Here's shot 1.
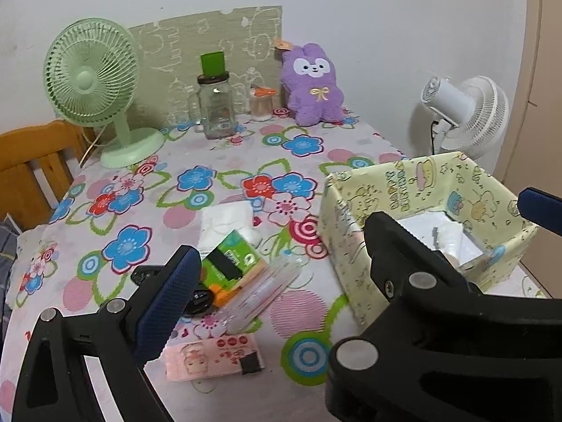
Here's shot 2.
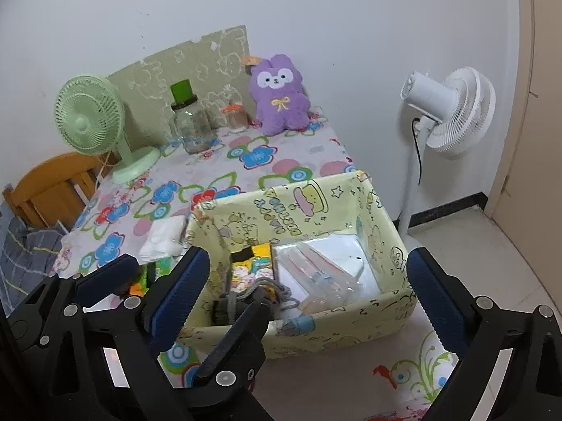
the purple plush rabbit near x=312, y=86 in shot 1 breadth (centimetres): 13.6
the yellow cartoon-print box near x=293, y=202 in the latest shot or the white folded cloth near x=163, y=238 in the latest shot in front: yellow cartoon-print box
